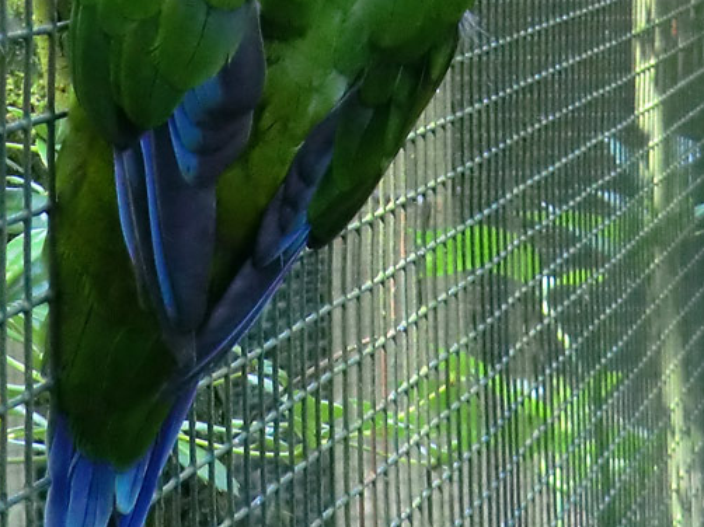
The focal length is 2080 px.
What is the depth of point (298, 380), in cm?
64.5
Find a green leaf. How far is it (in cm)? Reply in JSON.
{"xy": [481, 252], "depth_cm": 77.9}
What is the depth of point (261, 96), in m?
0.551
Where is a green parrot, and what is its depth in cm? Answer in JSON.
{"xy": [262, 4], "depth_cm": 55.1}
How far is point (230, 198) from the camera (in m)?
0.554
